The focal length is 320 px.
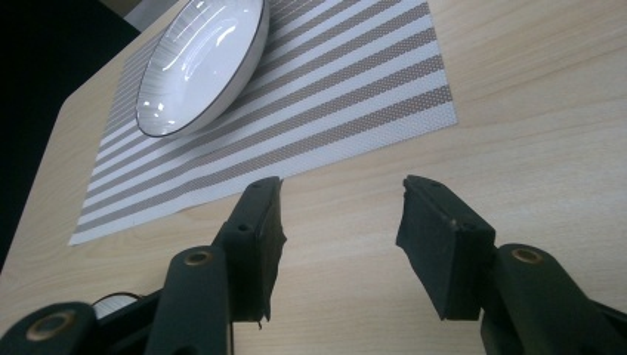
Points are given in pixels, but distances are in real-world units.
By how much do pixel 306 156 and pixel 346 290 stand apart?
9.3 centimetres

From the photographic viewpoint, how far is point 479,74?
0.566 ft

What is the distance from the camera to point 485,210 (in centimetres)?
15.0

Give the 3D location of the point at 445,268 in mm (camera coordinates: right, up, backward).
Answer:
(31, -21, -74)

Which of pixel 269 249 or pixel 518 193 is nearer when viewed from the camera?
pixel 269 249

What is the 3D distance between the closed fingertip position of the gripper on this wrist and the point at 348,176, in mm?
88

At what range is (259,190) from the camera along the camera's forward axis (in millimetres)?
96

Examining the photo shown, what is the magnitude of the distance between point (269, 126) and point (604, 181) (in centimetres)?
20.2

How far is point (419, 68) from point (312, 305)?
6.07 inches

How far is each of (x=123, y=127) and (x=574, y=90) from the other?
0.46 meters

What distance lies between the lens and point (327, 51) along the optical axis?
0.25 m

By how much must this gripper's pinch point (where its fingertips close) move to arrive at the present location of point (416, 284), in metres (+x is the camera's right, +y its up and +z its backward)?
(0.042, -0.046, -0.044)

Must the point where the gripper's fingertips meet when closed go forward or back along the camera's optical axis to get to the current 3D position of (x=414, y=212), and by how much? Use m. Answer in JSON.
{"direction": "back", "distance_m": 0.022}

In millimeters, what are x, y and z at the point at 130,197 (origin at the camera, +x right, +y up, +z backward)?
(-197, -22, -346)

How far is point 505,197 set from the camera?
147 mm

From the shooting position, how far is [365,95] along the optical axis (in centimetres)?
21.1

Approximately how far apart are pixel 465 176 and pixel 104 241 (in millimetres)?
365

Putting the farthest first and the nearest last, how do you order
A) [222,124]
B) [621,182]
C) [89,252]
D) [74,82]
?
1. [74,82]
2. [89,252]
3. [222,124]
4. [621,182]

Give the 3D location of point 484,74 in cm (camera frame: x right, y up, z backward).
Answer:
(9.2, 5.5, -17.1)

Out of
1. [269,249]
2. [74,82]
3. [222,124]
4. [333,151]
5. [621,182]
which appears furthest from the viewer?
[74,82]

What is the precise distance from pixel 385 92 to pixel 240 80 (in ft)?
0.39

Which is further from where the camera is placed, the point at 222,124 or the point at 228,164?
the point at 222,124

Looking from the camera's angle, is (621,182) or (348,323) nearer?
(621,182)

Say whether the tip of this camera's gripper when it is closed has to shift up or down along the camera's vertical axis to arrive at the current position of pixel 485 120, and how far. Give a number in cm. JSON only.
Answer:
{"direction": "up", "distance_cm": 3.5}

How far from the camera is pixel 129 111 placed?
16.85 inches

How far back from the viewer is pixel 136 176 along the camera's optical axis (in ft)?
1.16

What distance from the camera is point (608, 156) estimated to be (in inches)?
5.15
